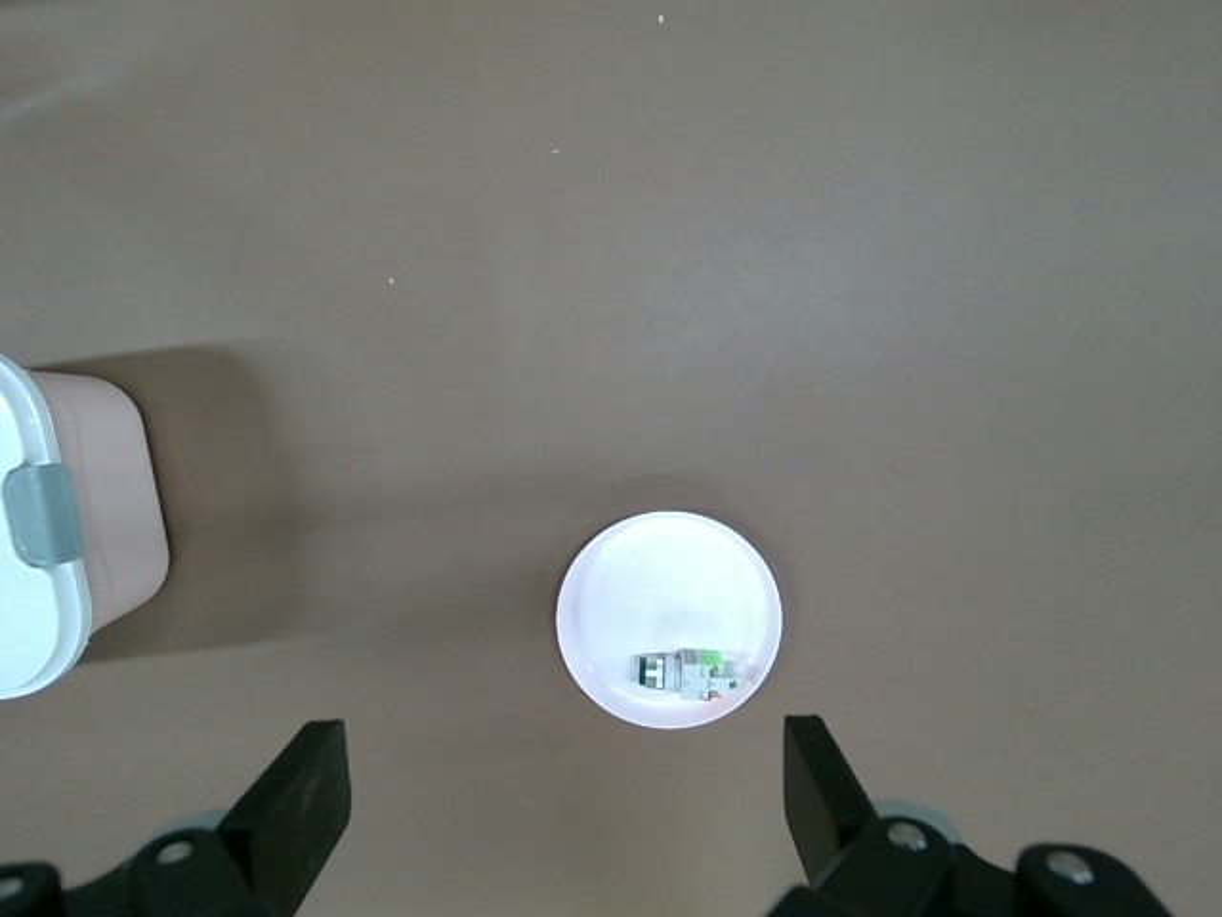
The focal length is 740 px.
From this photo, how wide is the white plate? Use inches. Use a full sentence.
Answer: The white plate has a width of 7.3 inches.
